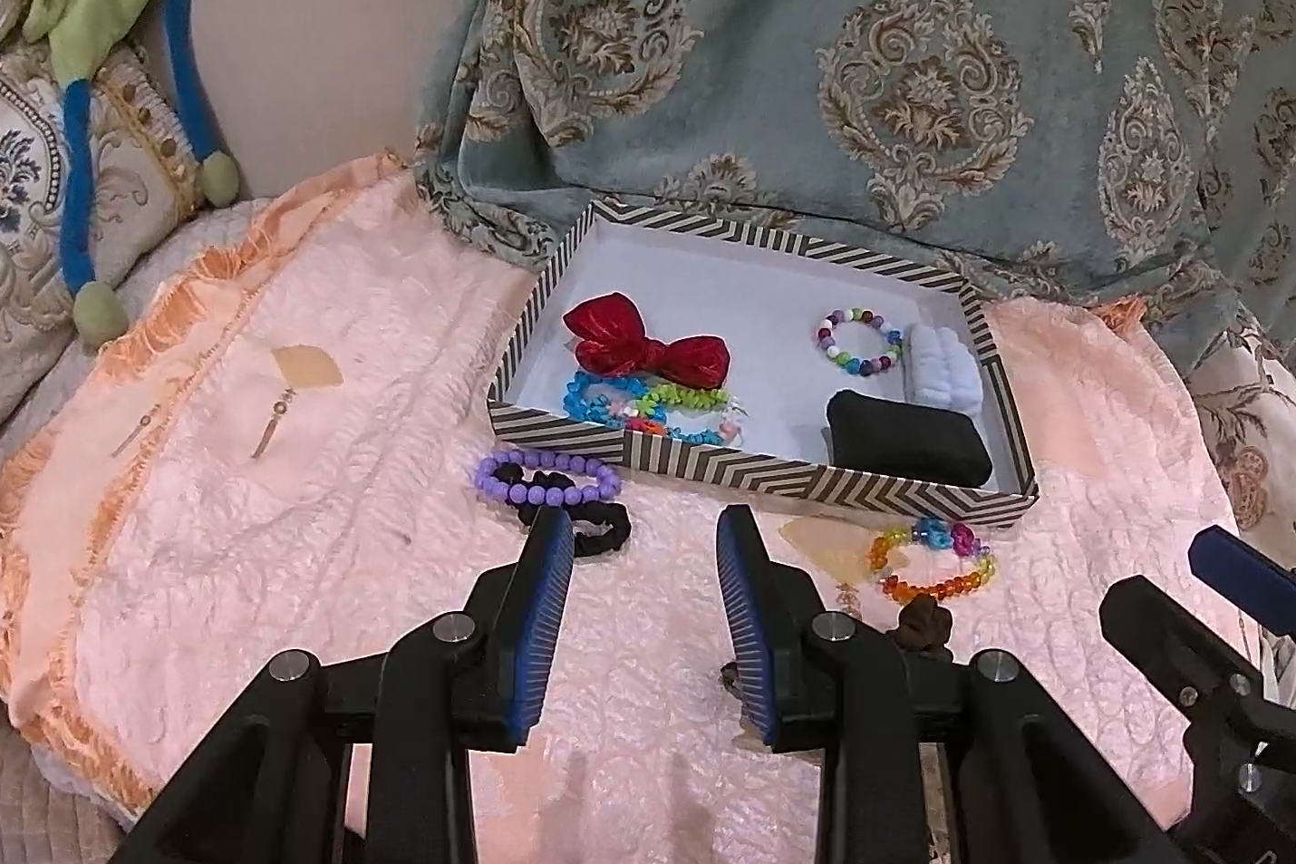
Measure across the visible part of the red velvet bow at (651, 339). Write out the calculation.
Actual span ≈ 10.4 cm
Edge pixels: (569, 328), (727, 350)
Span in the image = √((727 - 569)² + (350 - 328)²) = 160 px
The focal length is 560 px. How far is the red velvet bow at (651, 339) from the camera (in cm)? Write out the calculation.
Depth = focal length · actual span / span in the image = 560 · 10.4 / 160 = 36.4 cm
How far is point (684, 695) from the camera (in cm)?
21.6
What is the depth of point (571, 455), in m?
0.305
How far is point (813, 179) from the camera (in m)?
0.445
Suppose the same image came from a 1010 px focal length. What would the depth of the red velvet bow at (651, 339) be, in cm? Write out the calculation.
Depth = focal length · actual span / span in the image = 1010 · 10.4 / 160 = 65.7 cm
